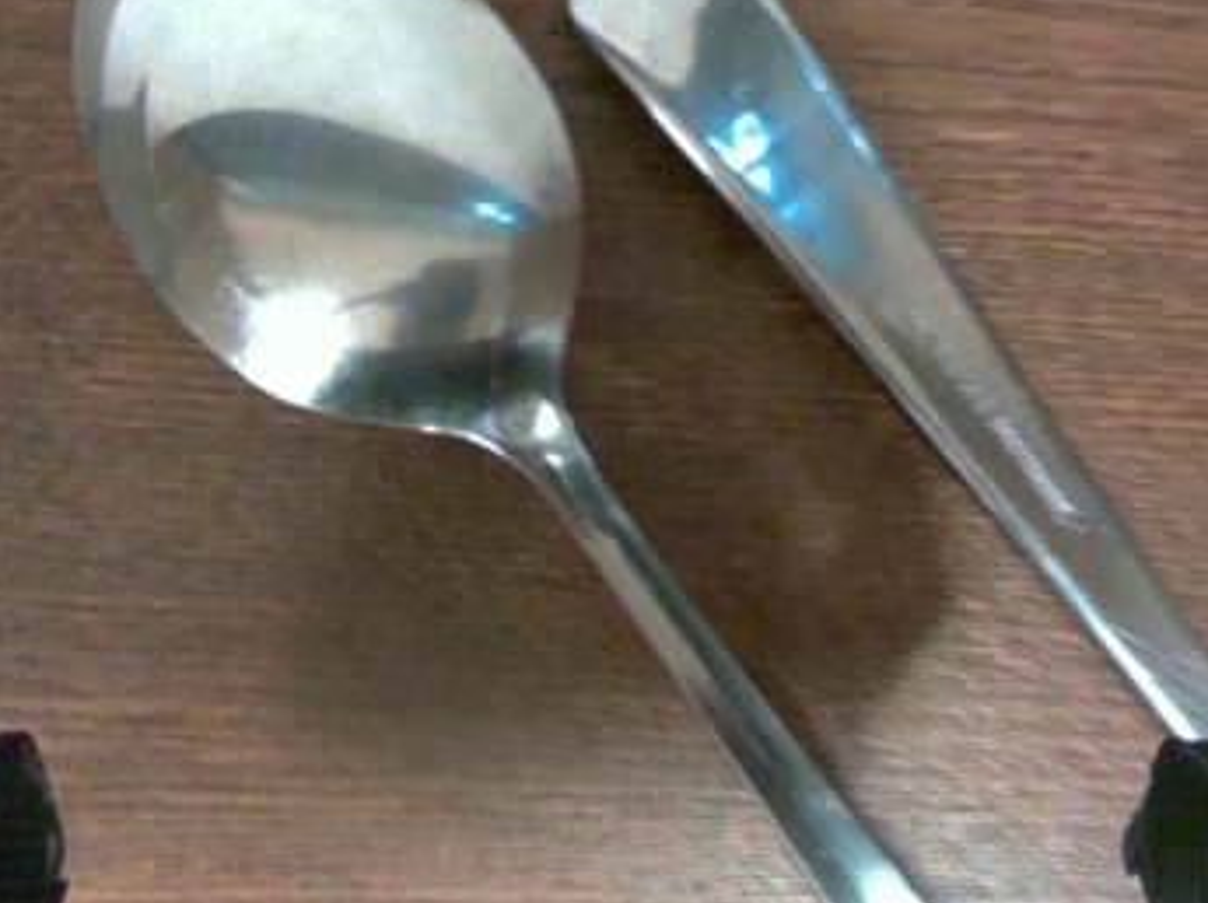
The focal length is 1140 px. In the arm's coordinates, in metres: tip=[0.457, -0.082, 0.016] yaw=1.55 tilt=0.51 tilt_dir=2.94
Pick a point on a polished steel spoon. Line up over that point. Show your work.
Polished steel spoon: at (677, 12)
Spot straight below the gripper: (568, 732)
Offset right in the picture ≈ 0.009 m
Offset up in the picture ≈ 0.075 m
Picture right, in the arm's axes = (cos(yaw), sin(yaw)) = (cos(1.55), sin(1.55)) = (0.021, 1.000)
Picture up, in the arm's axes = (-sin(yaw), cos(yaw)) = (-1.000, 0.021)
Move = offset right × picture right + offset up × picture up = 0.009 × (0.021, 1.000) + 0.075 × (-1.000, 0.021) = (-0.075, 0.011) m
Target = tip + move = (0.457, -0.082) + (-0.075, 0.011) = (0.382, -0.071) m
Length of the move = √((-0.075)² + 0.011²) = 0.076 m
Lined up before moving (within 0.02 m)? 0.076 ≥ 0.02, so no
